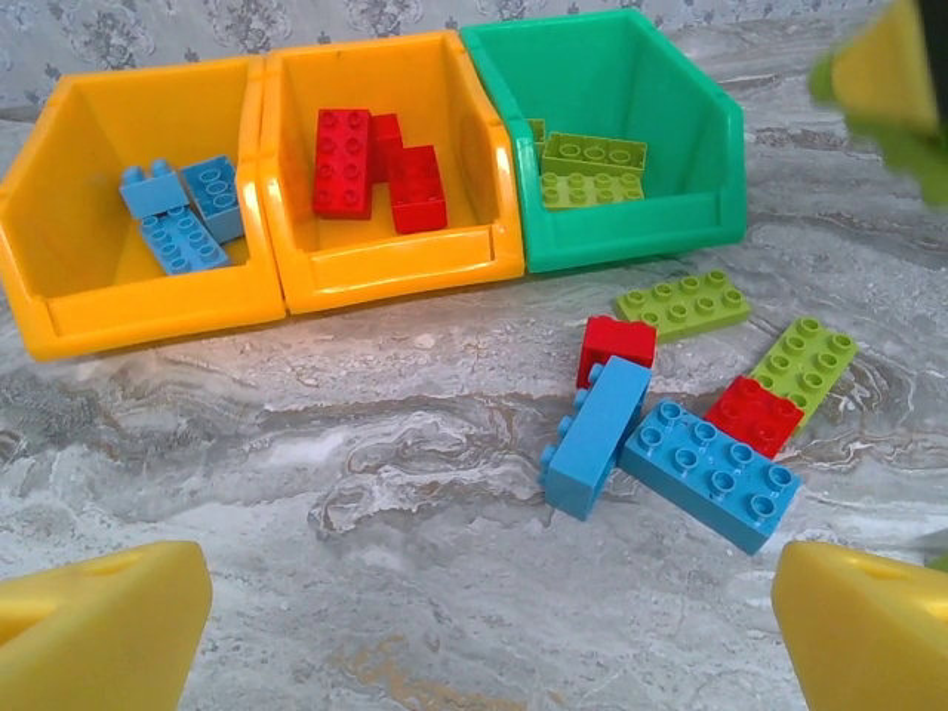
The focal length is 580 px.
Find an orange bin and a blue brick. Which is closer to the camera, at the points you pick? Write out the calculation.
Orange bin: pixel (336, 262), depth ≈ 28.3 cm
Blue brick: pixel (676, 452), depth ≈ 23.3 cm
Comparison: 23.3 < 28.3
Closer to the camera: blue brick
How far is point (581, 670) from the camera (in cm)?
20.6
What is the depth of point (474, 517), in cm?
24.4
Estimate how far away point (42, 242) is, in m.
0.28
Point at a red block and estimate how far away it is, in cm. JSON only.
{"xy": [759, 418], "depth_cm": 25.0}
